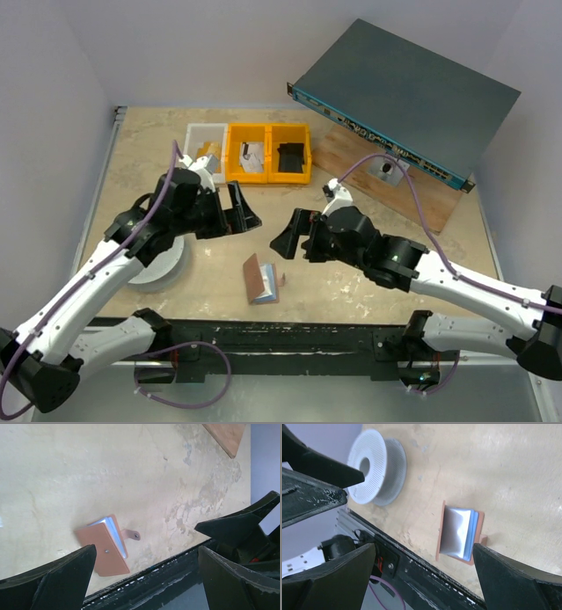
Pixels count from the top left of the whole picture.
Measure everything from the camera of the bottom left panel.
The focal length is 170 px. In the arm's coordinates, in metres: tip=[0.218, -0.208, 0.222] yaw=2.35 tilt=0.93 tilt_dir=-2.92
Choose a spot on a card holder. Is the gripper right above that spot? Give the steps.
Card holder: at (105, 553)
Spot straight below the gripper: (90, 527)
Offset right in the image ≈ 0.024 m
Offset up in the image ≈ -0.047 m
Image right, in the arm's axes = (cos(yaw), sin(yaw)) = (cos(2.35), sin(2.35)) = (-0.703, 0.711)
Image up, in the arm's axes = (-sin(yaw), cos(yaw)) = (-0.711, -0.703)
Move = offset right · image right + offset up · image up = 0.024 · (-0.703, 0.711) + (-0.047) · (-0.711, -0.703) = (0.017, 0.050) m
Target = tip + move = (0.218, -0.208) + (0.017, 0.050) = (0.235, -0.158) m
Length of the move = √(0.017² + 0.050²) = 0.053 m
Lined up (within 0.02 m)? 0.053 ≥ 0.02, so no
